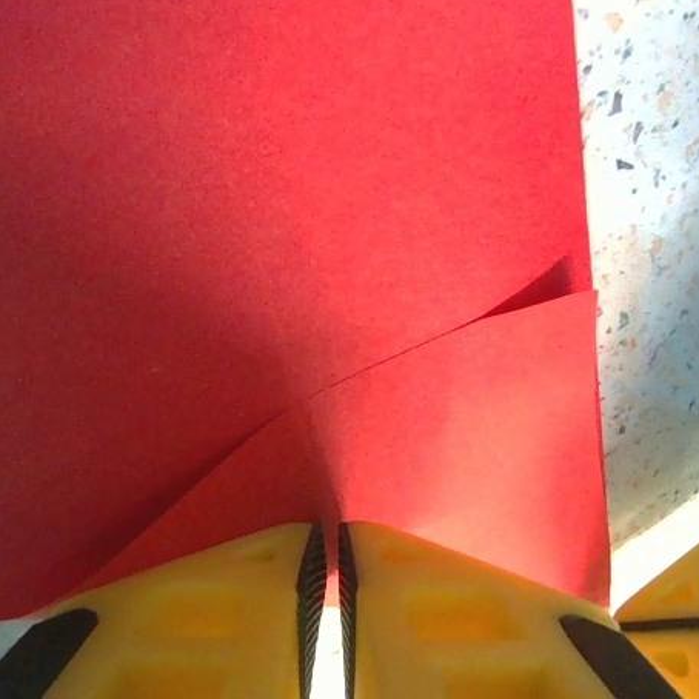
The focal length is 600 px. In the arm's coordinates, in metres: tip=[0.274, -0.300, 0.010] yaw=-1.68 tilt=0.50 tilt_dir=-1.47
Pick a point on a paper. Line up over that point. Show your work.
Paper: pixel (211, 191)
Going straight down, the gripper lands at: (326, 548)
Offset right in the image: about -0.014 m
Offset up in the image: about 0.056 m
Image right, in the arm's axes = (cos(yaw), sin(yaw)) = (cos(-1.68), sin(-1.68)) = (-0.109, -0.994)
Image up, in the arm's axes = (-sin(yaw), cos(yaw)) = (0.994, -0.109)
Move = offset right * image right + offset up * image up = -0.014 * (-0.109, -0.994) + 0.056 * (0.994, -0.109) = (0.057, 0.008) m
New position = tip + move = (0.274, -0.300) + (0.057, 0.008) = (0.331, -0.292) m
Distance to move = sqrt(0.057^2 + 0.008^2) = 0.058 m
Already lined up (within 0.02 m)? 0.058 >= 0.02, so no
